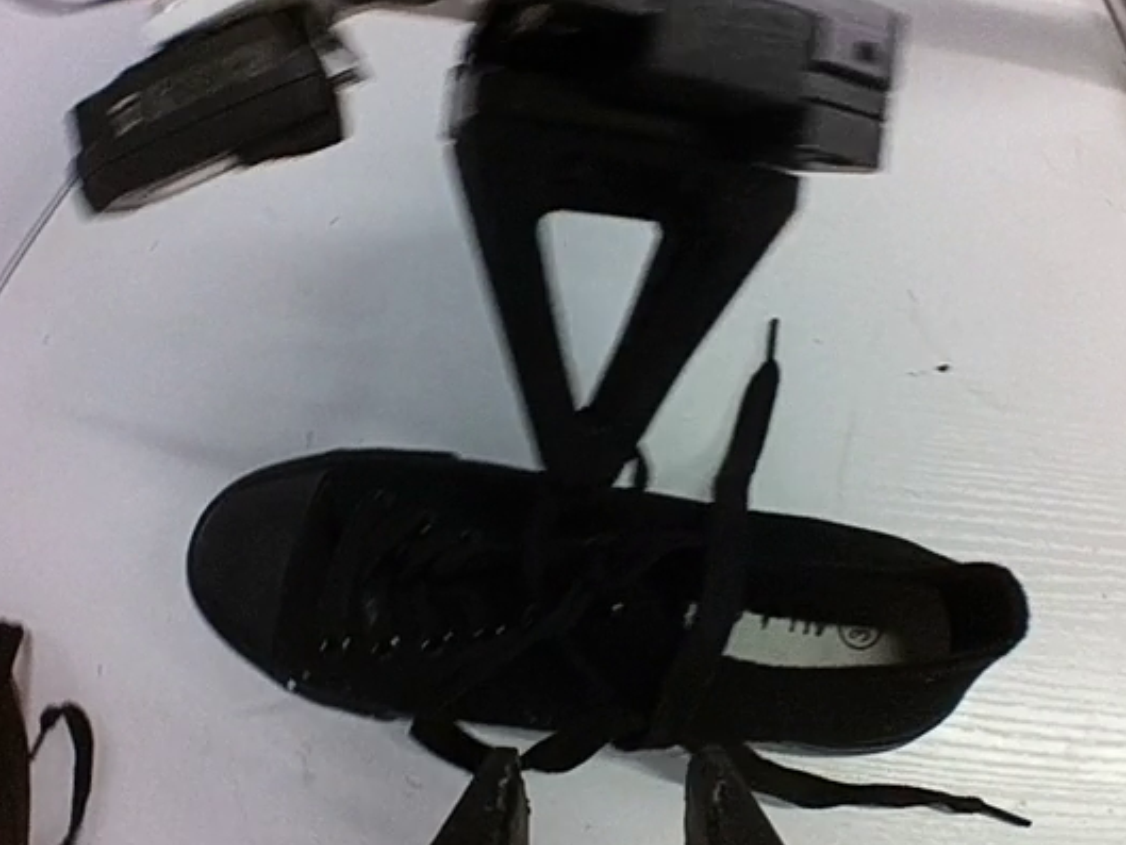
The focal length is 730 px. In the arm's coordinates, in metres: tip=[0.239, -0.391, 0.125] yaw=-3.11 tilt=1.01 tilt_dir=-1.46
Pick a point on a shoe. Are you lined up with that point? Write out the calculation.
Shoe: pixel (441, 588)
Where the gripper would land if lowered straight down: (665, 790)
Gap right in the image: about -0.056 m
Gap up in the image: about 0.052 m
Image right, in the arm's axes = (cos(yaw), sin(yaw)) = (cos(-3.11), sin(-3.11)) = (-1.000, -0.032)
Image up, in the arm's axes = (-sin(yaw), cos(yaw)) = (0.032, -1.000)
Move = gap right * image right + gap up * image up = -0.056 * (-1.000, -0.032) + 0.052 * (0.032, -1.000) = (0.058, -0.050) m
New position = tip + move = (0.239, -0.391) + (0.058, -0.050) = (0.297, -0.441) m
Length of the move = sqrt(0.058^2 + (-0.050)^2) = 0.077 m
Lined up (within 0.02 m)? 0.077 >= 0.02, so no
